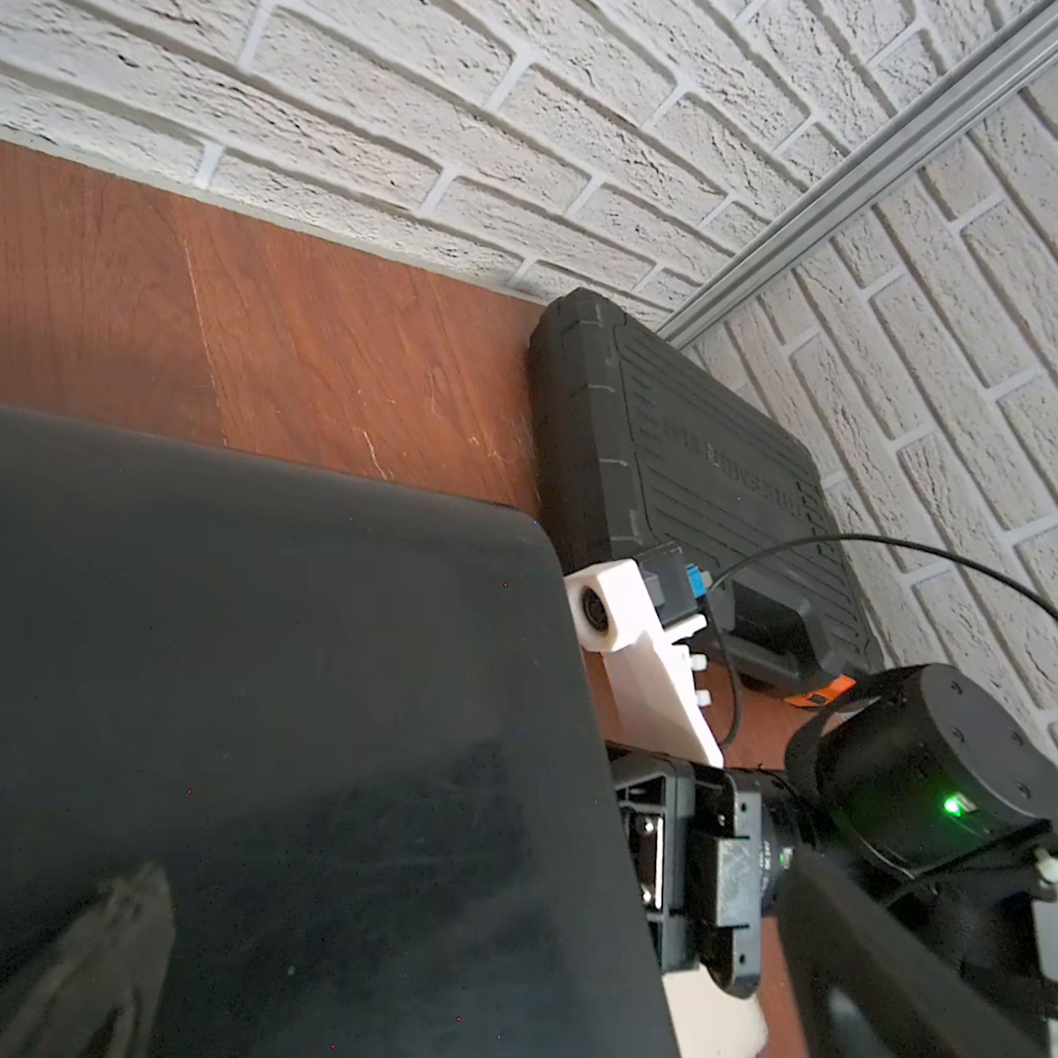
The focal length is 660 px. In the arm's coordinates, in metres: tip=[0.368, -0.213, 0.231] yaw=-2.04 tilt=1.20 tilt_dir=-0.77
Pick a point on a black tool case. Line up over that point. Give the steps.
Black tool case: pixel (669, 462)
Spot straight below the gripper: (372, 901)
Gap right in the image ≈ 0.285 m
Gap up in the image ≈ 0.301 m
Image right, in the arm's axes = (cos(yaw), sin(yaw)) = (cos(-2.04), sin(-2.04)) = (-0.452, -0.892)
Image up, in the arm's axes = (-sin(yaw), cos(yaw)) = (0.892, -0.452)
Move = gap right · image right + gap up · image up = 0.285 · (-0.452, -0.892) + 0.301 · (0.892, -0.452) = (0.140, -0.390) m
New position = tip + move = (0.368, -0.213) + (0.140, -0.390) = (0.508, -0.603) m
Length of the move = √(0.140² + (-0.390)²) = 0.414 m
Lined up before the move (within 0.02 m)? 0.414 ≥ 0.02, so no
